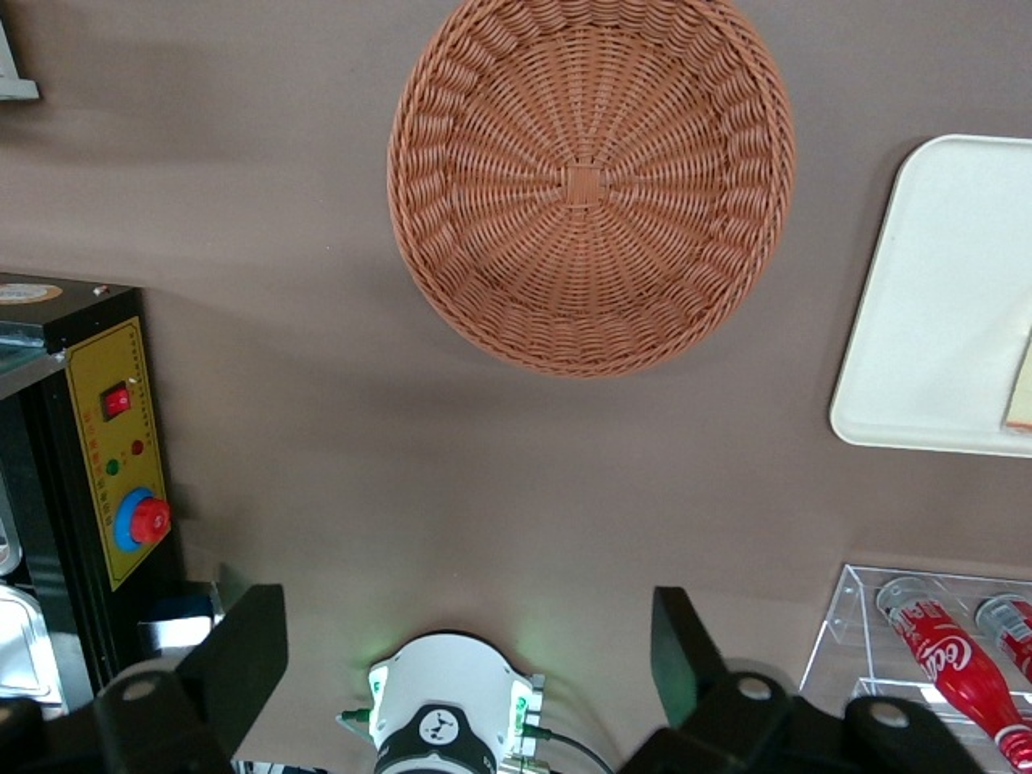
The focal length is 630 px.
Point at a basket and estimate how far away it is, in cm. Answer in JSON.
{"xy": [592, 160], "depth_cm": 48.3}
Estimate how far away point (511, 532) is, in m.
0.64
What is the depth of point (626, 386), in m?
0.57
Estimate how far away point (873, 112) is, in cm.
47.2
